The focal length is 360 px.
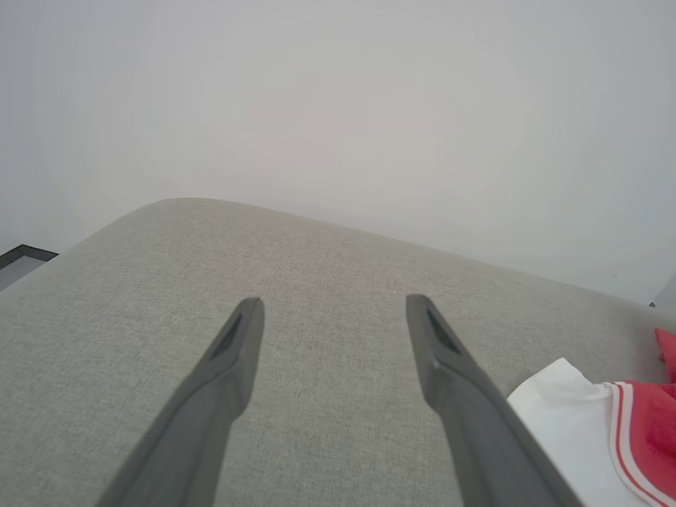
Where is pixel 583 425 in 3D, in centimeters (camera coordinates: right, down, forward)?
(16.7, 11.8, 24.2)

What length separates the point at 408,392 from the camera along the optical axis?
249 mm

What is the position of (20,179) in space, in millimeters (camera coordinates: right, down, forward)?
(-666, -155, 733)

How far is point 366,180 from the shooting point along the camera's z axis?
63.7 centimetres

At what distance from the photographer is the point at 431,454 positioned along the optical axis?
21.7 centimetres

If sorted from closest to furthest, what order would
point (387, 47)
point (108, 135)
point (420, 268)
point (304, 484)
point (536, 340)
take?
1. point (304, 484)
2. point (536, 340)
3. point (420, 268)
4. point (387, 47)
5. point (108, 135)

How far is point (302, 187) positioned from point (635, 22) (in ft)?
1.789

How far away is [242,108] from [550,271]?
638 millimetres

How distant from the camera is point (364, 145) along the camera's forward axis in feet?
1.978

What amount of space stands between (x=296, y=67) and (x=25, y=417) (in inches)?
20.74

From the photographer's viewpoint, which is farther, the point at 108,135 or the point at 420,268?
the point at 108,135

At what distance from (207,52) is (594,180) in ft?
2.166

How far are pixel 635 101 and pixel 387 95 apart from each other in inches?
14.53

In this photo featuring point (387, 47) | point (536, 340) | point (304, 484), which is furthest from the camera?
point (387, 47)

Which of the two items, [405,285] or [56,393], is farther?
[405,285]

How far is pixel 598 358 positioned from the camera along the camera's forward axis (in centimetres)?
29.8

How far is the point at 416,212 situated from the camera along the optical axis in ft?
2.163

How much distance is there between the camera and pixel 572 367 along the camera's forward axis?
278mm

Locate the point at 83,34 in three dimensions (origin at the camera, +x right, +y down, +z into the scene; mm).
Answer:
(-409, -352, 554)

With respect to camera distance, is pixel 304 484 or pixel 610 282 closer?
pixel 304 484

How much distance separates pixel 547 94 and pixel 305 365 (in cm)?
53.5

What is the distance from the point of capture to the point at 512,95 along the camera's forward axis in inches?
20.97

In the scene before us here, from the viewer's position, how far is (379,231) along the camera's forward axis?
0.687m
